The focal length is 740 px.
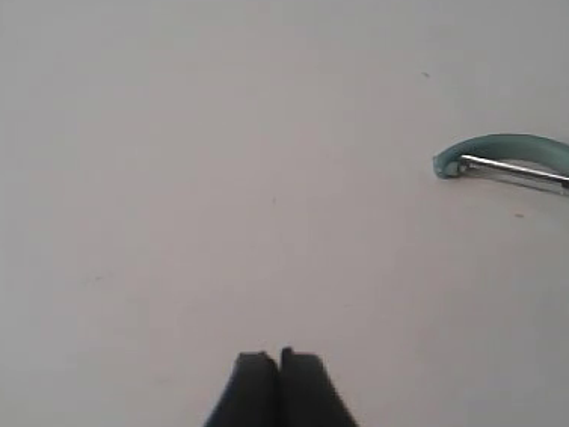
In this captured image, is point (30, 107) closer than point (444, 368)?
No

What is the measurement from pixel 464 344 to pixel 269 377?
175 millimetres

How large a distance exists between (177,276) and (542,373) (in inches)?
5.75

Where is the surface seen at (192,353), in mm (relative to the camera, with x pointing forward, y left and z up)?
(279, 35, -53)

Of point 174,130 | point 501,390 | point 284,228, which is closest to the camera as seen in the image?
point 501,390

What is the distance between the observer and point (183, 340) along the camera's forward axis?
0.933 feet

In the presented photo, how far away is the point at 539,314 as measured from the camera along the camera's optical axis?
10.68 inches

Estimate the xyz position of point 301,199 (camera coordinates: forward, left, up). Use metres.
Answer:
(0.337, -0.008, 0.006)

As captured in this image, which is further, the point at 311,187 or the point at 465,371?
the point at 311,187

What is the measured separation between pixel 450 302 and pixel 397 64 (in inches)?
6.86

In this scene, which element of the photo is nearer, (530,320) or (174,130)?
(530,320)

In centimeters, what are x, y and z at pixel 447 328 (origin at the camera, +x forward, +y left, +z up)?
(27.2, -5.9, -4.2)

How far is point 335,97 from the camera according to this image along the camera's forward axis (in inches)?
15.58

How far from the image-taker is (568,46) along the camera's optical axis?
40.0 centimetres

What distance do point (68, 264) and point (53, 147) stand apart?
9.8cm

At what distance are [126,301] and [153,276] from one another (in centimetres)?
1.6

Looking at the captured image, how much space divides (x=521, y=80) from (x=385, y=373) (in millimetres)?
193

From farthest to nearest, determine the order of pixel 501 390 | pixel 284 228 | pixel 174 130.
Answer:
pixel 174 130 → pixel 284 228 → pixel 501 390

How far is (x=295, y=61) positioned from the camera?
0.430 metres

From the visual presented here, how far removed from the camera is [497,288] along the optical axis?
0.283m

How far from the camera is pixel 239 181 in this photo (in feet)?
1.160

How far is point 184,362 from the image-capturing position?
0.277 metres

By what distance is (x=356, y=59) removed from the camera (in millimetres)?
421
